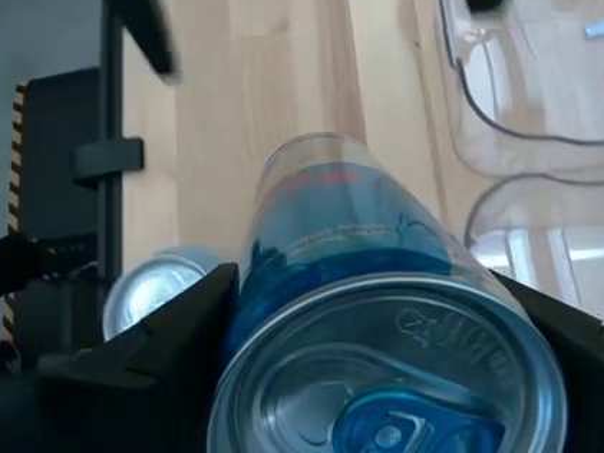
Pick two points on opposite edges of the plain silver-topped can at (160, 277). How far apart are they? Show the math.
True span ≈ 5.4 cm
Edge pixels: (102, 317), (205, 247)
Span in pixels = √((205 − 102)² + (317 − 247)²) = 125 px
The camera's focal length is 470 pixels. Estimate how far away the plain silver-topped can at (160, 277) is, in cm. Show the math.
Depth = focal length × true span / span in pixels = 470 × 5.4 / 125 = 20.3 cm
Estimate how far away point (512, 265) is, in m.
0.292
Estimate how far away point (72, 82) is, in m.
1.389
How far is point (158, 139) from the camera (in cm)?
35.2
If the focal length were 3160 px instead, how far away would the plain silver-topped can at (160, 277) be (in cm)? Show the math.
Depth = focal length × true span / span in pixels = 3160 × 5.4 / 125 = 136.5 cm
